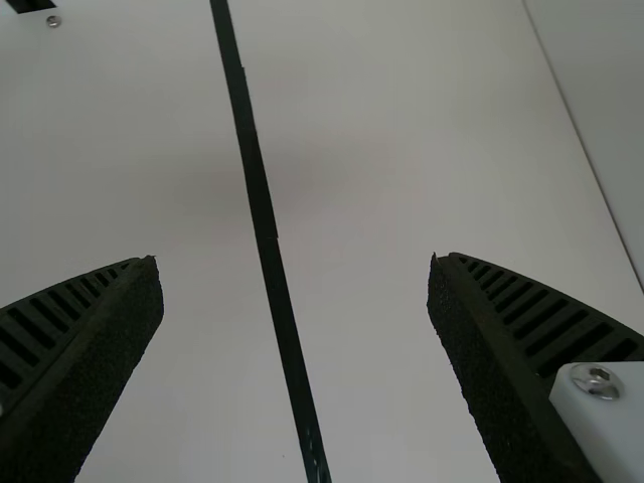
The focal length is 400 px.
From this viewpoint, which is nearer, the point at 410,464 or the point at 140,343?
the point at 140,343

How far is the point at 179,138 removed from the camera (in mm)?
372

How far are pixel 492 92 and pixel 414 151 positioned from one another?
0.105 meters

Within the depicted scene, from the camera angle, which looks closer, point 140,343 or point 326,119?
point 140,343

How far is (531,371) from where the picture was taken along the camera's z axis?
0.226 feet

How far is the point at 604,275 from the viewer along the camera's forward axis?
0.347 m

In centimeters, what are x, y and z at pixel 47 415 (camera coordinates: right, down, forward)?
(-4.5, 2.8, 6.4)

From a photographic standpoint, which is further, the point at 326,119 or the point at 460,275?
the point at 326,119

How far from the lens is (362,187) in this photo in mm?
363

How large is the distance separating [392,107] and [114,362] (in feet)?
1.160

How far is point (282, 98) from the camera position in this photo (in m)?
0.383

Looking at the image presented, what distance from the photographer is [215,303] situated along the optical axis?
0.336 m

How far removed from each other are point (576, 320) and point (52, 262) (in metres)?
0.390

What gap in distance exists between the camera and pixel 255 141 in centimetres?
37.2

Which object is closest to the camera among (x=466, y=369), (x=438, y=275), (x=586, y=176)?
(x=466, y=369)

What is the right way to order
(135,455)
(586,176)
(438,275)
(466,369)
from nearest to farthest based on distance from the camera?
(466,369) → (438,275) → (135,455) → (586,176)

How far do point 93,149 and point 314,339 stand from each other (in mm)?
271

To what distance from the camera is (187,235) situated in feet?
1.148

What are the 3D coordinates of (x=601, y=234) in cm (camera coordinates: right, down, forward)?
(25.3, -0.5, 35.6)

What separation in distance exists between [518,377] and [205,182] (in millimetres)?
335

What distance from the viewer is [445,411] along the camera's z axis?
319 millimetres

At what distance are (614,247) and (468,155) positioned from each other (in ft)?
0.505

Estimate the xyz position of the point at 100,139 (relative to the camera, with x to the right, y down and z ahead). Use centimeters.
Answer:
(-21.0, -9.6, 37.1)
